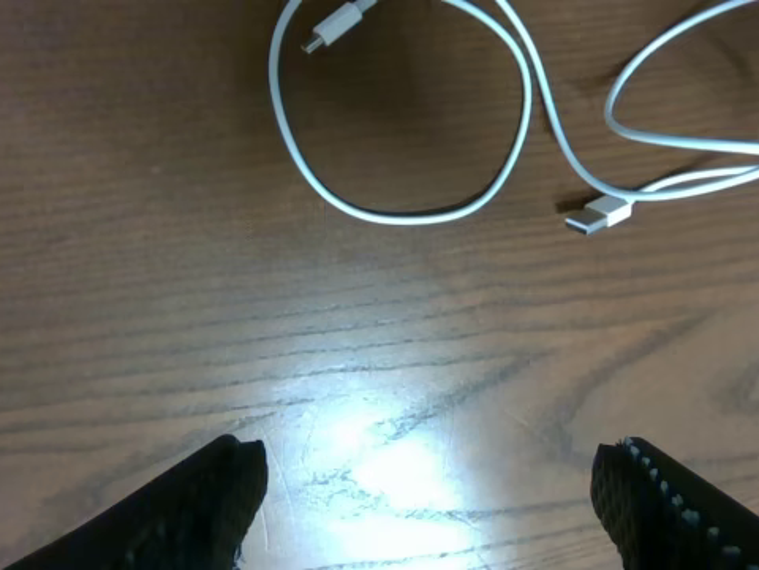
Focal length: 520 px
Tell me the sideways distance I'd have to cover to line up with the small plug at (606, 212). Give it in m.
About 0.073 meters right, I think.
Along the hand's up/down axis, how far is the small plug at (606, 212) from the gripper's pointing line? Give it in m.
0.005 meters up in the tool frame.
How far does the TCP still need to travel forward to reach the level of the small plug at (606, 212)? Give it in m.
0.136 meters forward.
